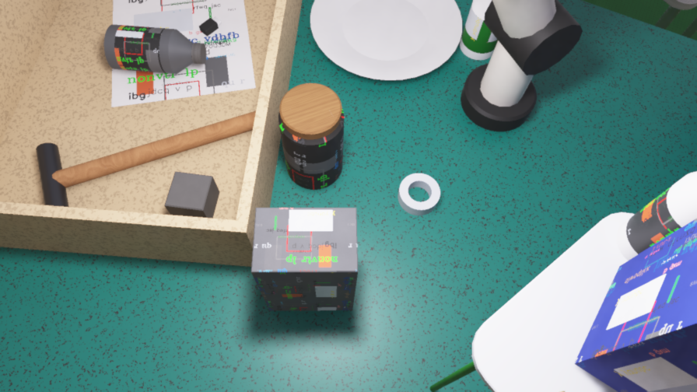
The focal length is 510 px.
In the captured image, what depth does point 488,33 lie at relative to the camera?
2.474 feet

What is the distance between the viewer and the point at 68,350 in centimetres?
60.0

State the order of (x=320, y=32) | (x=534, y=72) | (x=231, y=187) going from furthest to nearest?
(x=320, y=32) > (x=231, y=187) > (x=534, y=72)

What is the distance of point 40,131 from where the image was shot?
72.6 centimetres

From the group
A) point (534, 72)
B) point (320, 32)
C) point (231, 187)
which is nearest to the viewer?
point (534, 72)

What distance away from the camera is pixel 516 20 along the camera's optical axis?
1.833 feet

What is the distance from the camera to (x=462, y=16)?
847 mm

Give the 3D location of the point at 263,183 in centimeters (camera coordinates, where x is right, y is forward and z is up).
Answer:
(-10.4, 62.2, 1.6)

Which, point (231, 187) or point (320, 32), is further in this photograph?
point (320, 32)

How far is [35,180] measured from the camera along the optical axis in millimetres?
692

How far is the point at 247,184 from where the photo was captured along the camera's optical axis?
56.7cm

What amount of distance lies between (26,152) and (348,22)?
0.513 meters

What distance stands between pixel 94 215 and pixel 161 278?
0.131 meters

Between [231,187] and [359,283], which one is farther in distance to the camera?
[231,187]

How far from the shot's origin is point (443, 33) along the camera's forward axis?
0.814 meters

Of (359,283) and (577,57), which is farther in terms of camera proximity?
(577,57)

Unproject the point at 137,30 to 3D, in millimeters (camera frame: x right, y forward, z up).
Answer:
(-301, 729, 236)

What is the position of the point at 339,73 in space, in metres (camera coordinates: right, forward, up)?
(-0.014, 0.788, 0.189)

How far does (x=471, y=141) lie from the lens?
740 millimetres

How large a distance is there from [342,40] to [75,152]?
16.79 inches

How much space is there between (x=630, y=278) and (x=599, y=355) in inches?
2.50

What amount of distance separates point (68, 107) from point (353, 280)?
52.0 cm

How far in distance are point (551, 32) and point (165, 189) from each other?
521mm
